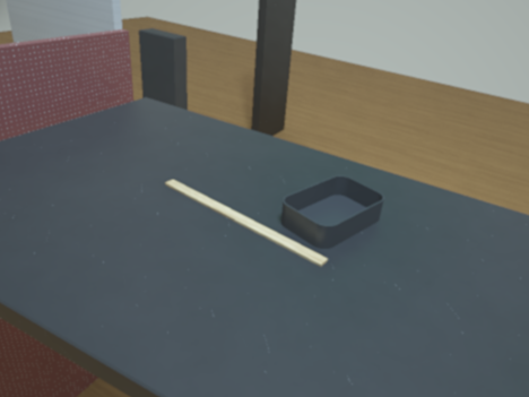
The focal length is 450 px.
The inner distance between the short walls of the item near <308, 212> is 13.9 centimeters.
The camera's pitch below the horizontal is 30°.
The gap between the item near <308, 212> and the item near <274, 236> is 1.5 centimeters.
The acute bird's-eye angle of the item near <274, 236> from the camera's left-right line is 40°.
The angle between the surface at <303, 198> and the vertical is 0°.
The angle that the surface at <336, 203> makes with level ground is 0°.
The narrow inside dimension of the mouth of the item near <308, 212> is 9.0 centimeters.
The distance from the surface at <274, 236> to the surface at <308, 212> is 8.9 centimeters.
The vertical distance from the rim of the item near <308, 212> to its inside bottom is 3.5 centimeters.
